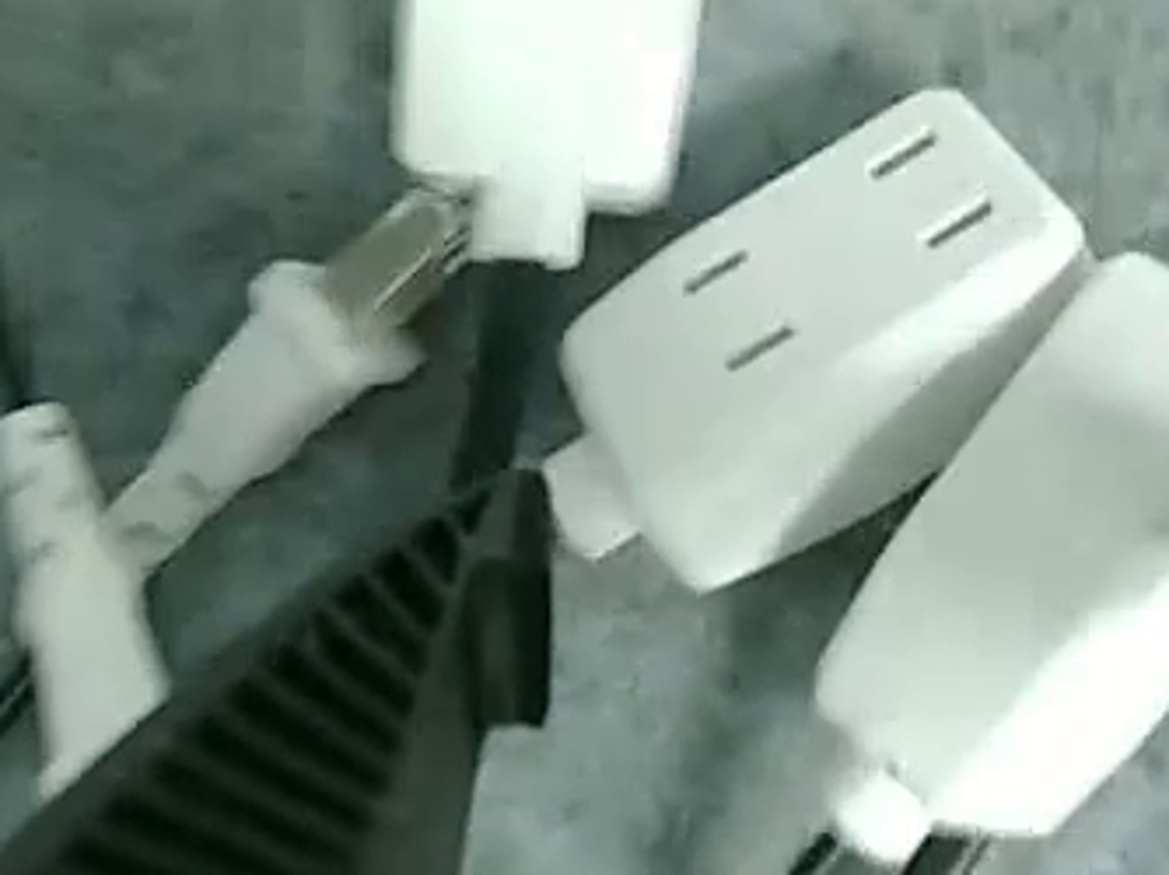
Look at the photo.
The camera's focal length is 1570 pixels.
the two-slot socket block at <782, 334> span ... 52 mm
the two-slot socket block at <782, 334> width estimate ... 33 mm
estimated depth of the slim white plug at <309, 358> ... 159 mm
